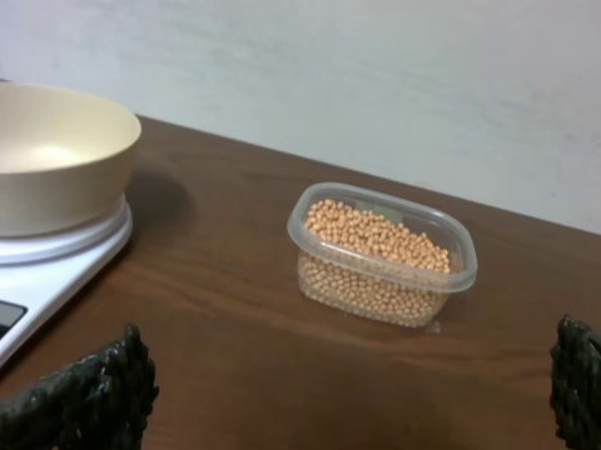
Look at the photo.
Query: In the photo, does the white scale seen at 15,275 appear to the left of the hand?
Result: yes
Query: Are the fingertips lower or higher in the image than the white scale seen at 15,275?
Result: lower
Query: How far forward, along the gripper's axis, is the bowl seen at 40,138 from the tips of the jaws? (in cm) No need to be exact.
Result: roughly 28 centimeters
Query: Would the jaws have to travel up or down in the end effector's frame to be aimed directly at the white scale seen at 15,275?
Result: down
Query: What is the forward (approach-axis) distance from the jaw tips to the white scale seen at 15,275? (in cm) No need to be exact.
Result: roughly 16 centimeters
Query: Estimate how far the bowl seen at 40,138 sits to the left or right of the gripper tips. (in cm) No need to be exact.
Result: left 27 centimeters
